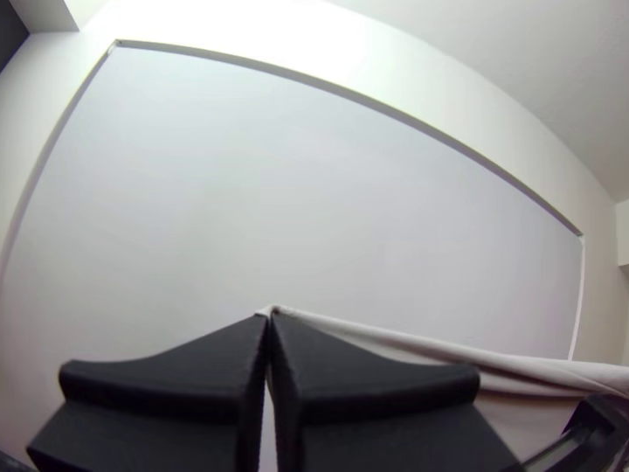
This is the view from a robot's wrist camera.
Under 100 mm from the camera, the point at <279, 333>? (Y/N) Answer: Y
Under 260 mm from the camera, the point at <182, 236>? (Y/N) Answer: N
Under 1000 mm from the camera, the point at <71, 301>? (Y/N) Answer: Y
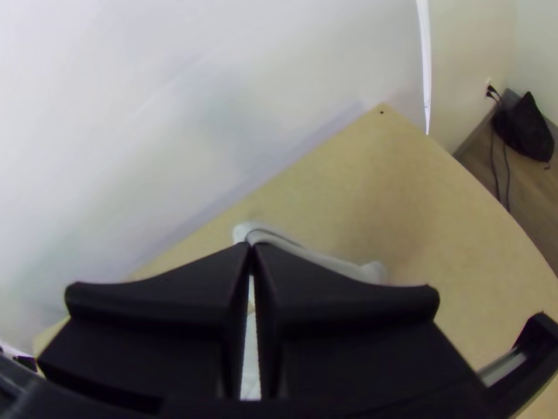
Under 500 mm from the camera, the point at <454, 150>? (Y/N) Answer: N
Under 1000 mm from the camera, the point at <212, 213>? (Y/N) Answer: Y
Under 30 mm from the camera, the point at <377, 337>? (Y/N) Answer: N
